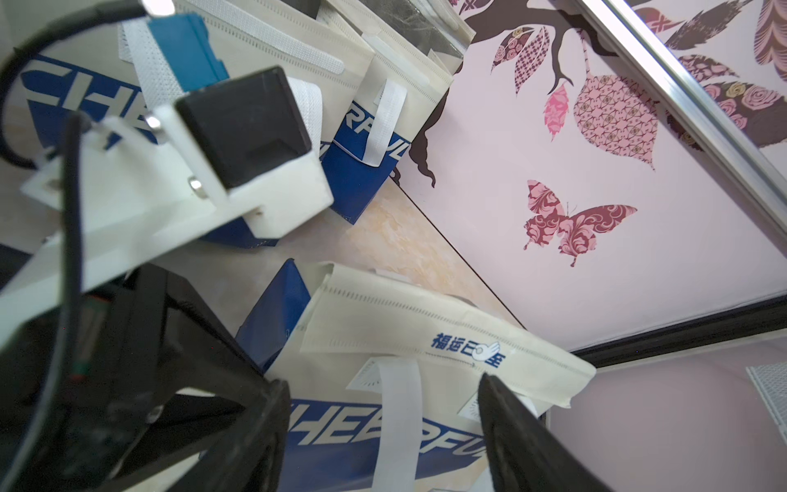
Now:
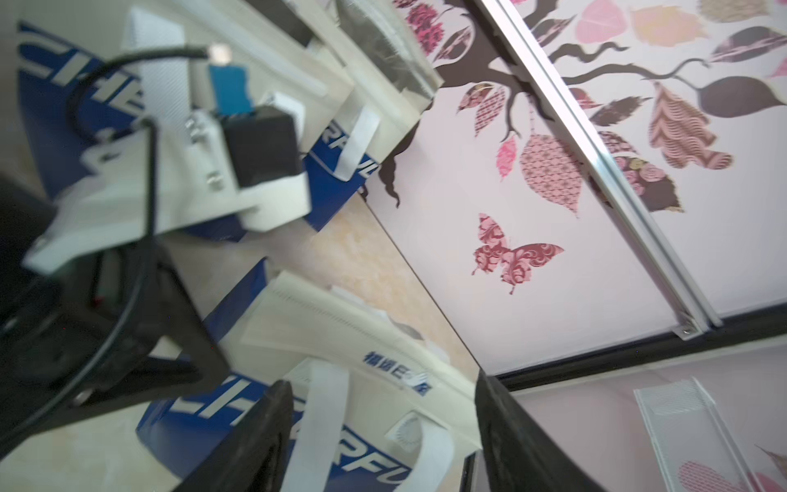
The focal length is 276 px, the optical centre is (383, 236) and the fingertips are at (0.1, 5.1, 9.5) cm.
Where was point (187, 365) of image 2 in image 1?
[232, 403]
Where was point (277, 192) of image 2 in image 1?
[284, 183]
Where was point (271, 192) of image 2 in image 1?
[275, 184]
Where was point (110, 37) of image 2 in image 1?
[108, 50]
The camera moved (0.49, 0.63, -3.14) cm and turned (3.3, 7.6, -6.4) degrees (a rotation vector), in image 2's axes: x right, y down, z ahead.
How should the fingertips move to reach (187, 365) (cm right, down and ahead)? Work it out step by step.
Same point in image 1: (232, 403)
Lens distortion: small
Corrected for the turn = (232, 403) rotated by (-3.3, -7.6, 6.4) degrees = (151, 420)
Disparity in y = 420 - 365 = 55 px
Pixels from centre = 420 - 236 = 184 px
Depth = (focal length * move down - pixels from centre * move ahead) / disparity = (276 * 0.63 - 184 * (-3.14)) / 55 = (173.88 - (-577.76)) / 55 = 751.64 / 55 = 13.7 cm
Right of the camera ≈ -9.8 cm
Down from the camera ≈ 6.0 cm
Offset = (right, down, depth) - fingertips = (-9.8, 6.0, 13.7) - (0.1, 5.1, 9.5) = (-9.9, 0.9, 4.2) cm
Is that point where the fingertips would close? no
